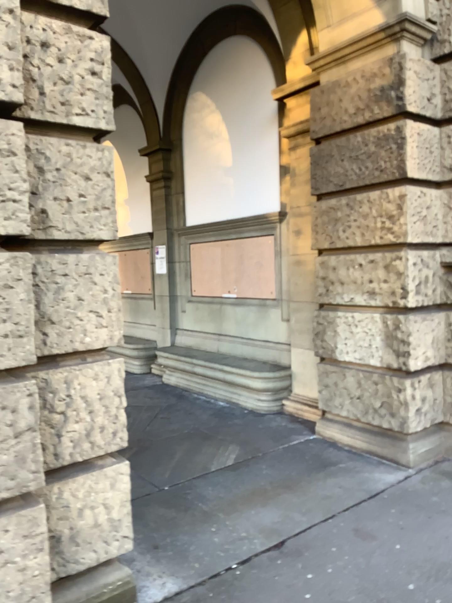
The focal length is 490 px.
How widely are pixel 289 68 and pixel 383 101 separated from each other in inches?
50.8

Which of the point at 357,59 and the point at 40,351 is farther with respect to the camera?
the point at 357,59

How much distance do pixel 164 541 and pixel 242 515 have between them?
1.85 feet

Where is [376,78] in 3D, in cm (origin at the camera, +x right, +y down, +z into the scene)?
(123, -176, 400)

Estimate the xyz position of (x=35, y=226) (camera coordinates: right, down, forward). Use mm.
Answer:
(-806, -292, 2088)

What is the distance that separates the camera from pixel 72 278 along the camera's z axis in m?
2.24

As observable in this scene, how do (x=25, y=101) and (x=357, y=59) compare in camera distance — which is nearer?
(x=25, y=101)

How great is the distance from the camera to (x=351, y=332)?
4363 millimetres

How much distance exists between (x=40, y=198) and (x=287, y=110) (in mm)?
3371

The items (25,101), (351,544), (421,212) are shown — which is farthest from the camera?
(421,212)

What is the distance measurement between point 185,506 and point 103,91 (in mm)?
2660

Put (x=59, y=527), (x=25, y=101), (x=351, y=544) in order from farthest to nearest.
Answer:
(x=351, y=544) → (x=59, y=527) → (x=25, y=101)

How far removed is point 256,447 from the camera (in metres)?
4.39

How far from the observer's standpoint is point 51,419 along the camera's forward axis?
2189 millimetres

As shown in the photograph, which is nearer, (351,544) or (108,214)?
(108,214)

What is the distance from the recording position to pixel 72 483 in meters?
2.26

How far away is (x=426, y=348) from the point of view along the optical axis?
387 cm

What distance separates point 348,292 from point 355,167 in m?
1.08

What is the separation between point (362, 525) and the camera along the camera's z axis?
3.12m

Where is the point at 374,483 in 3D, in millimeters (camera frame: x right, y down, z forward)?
(1122, 1412, 3695)

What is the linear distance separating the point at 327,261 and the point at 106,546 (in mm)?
3078

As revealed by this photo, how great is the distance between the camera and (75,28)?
220 centimetres

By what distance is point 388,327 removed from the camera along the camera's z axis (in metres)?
4.04
